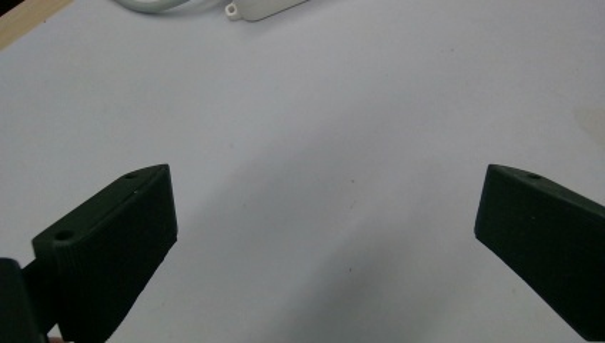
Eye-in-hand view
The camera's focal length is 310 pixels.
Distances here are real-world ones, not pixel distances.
(1) What's the straight distance from point (518, 115) over to point (401, 70)? Roughly is fine. Tell me briefly.
Solution: Estimated: 68mm.
(2) What's the straight distance from point (320, 23) over to point (73, 287)? Roughly is fine. Tell me briefly.
Solution: Estimated: 209mm.
(3) What's the straight distance from point (63, 83) over to point (530, 47)? Roughly is fine. Tell me briefly.
Solution: Estimated: 321mm.
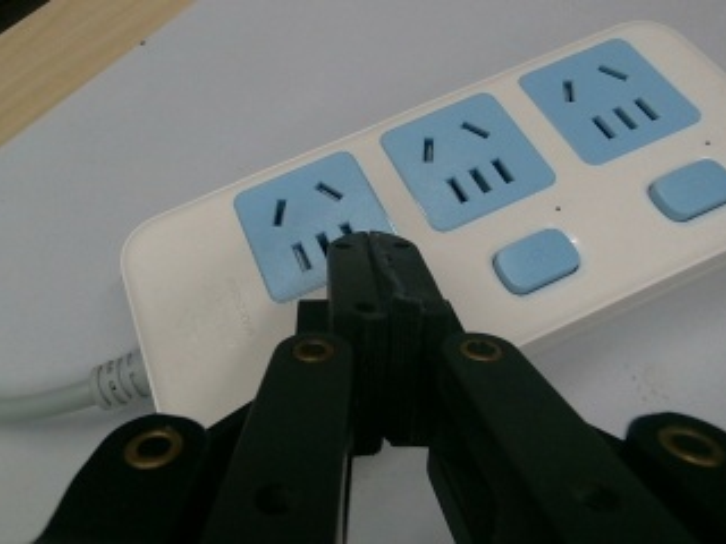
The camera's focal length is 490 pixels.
(4) What's the straight distance from point (366, 395) over to point (559, 275)? Roughly is fine. Tell me briefly.
Solution: Estimated: 60mm.
(5) What's the straight distance from point (686, 291) over to point (479, 234)? Roughly is fine. Tell me briefly.
Solution: Estimated: 70mm.
(6) What's the straight distance from point (94, 209) over to point (690, 465)? Roughly is fine. Tell me briefly.
Solution: Estimated: 175mm.
